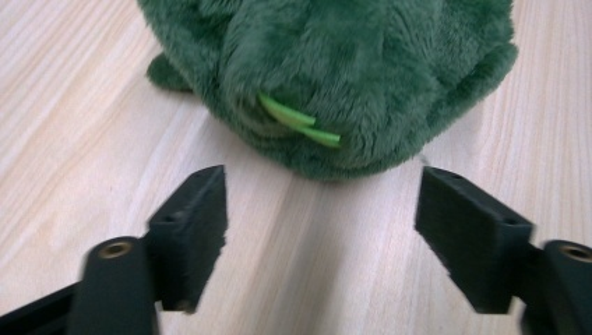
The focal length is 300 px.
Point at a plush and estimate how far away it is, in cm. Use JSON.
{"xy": [338, 80], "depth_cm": 10.7}
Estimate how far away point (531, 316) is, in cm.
6.4
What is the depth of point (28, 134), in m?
0.153
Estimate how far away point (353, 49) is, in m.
0.107
